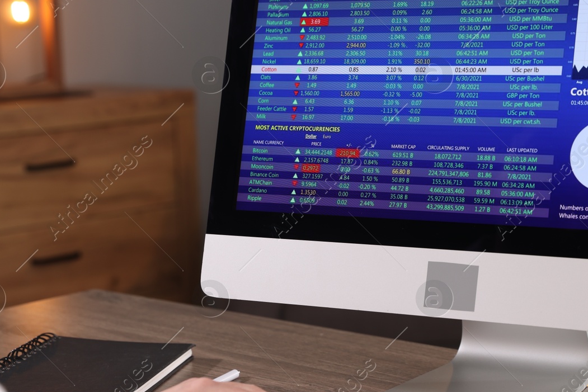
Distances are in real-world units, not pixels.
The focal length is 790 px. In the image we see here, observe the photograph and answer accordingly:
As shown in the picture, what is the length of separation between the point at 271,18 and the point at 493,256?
1.40 feet

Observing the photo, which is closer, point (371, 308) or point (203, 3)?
point (371, 308)

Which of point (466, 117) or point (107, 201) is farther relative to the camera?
point (107, 201)

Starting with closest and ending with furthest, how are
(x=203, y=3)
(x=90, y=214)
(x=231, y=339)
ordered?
1. (x=231, y=339)
2. (x=90, y=214)
3. (x=203, y=3)

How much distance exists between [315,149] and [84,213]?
78.9 inches

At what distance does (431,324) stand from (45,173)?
4.64 ft

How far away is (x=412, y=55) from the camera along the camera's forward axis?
972 mm

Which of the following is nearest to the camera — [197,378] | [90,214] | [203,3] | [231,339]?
[197,378]

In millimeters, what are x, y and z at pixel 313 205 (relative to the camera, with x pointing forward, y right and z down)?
(1004, 24, 12)

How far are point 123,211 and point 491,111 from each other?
7.36ft

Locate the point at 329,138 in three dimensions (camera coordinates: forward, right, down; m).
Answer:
(1.00, 0.05, -0.07)

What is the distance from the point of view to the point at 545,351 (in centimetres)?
100

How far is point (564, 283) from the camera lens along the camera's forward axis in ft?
2.89

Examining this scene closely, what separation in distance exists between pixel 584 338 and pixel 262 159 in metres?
0.47

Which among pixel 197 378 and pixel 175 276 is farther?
pixel 175 276

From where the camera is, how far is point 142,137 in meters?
3.00

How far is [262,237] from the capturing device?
1.03 meters

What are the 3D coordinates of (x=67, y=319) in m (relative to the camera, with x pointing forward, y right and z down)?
(1.33, -0.37, 0.20)

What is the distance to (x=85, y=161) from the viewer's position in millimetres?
2836

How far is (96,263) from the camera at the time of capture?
2.92 metres

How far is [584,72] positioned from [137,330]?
777 millimetres

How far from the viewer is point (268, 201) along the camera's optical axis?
1.03m

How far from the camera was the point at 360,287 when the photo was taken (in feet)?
3.18
